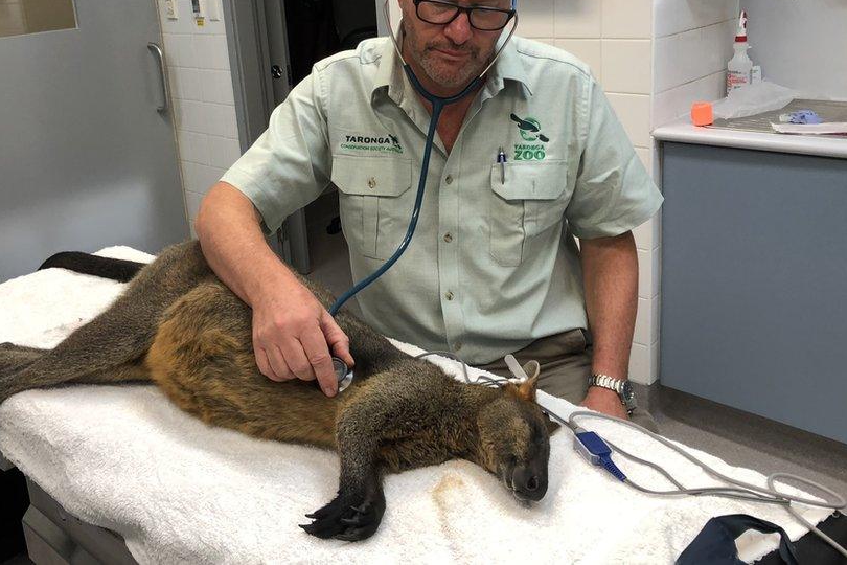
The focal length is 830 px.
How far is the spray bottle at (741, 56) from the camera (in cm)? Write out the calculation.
Edge pixels: (741, 9), (741, 87)
True size ≈ 30.5 cm
Size in the image = 87 - 9 = 78 px
Depth = focal length × true size / size in the image = 830 × 30.5 / 78 = 324.6 cm
